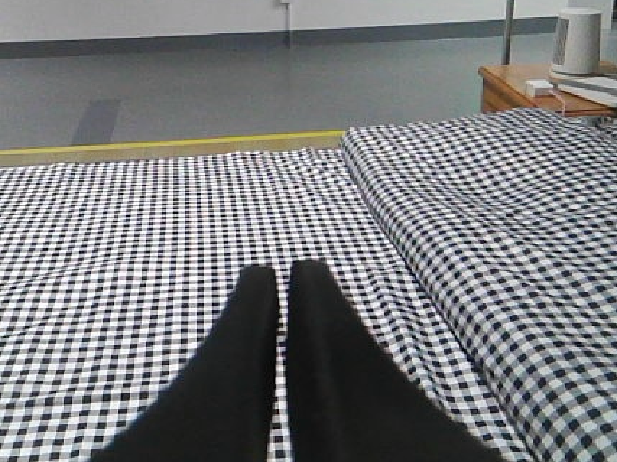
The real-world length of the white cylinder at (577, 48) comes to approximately 18.1 centimetres.
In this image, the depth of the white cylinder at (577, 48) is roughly 196.7 centimetres.
